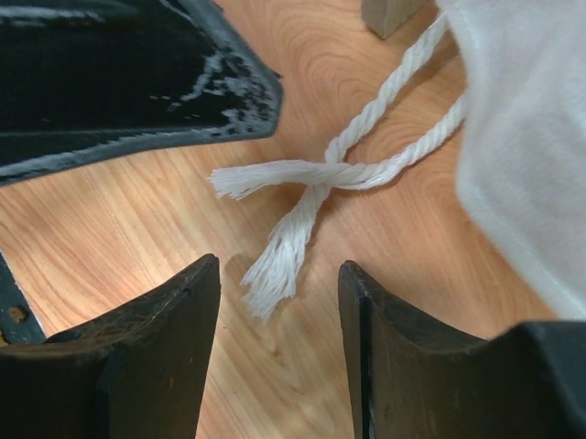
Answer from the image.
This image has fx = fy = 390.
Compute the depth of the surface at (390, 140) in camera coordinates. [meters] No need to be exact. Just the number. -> 0.16
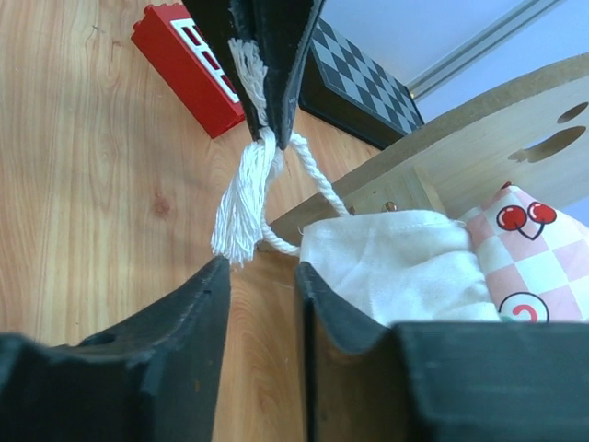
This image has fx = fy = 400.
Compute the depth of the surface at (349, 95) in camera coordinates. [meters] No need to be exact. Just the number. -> 0.47
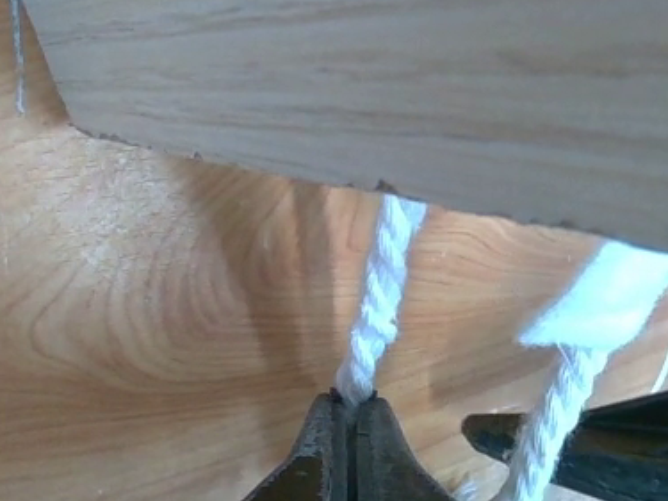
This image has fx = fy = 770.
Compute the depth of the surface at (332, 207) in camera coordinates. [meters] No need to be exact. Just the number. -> 0.15
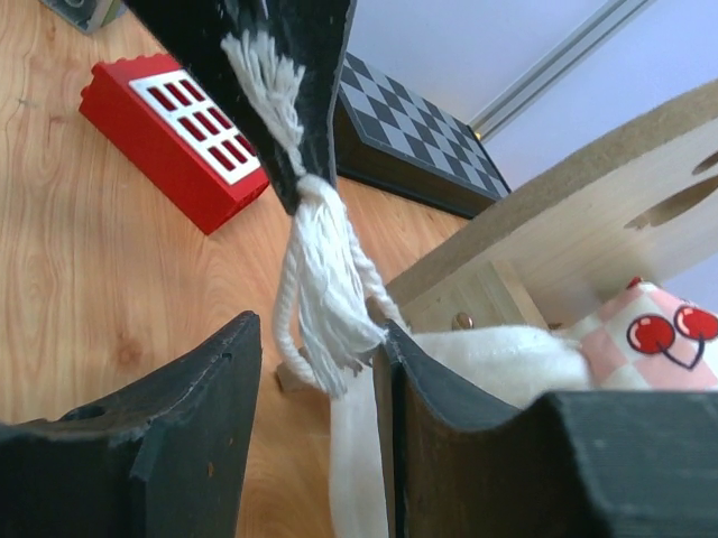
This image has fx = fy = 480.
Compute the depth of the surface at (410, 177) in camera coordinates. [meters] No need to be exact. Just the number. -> 0.46
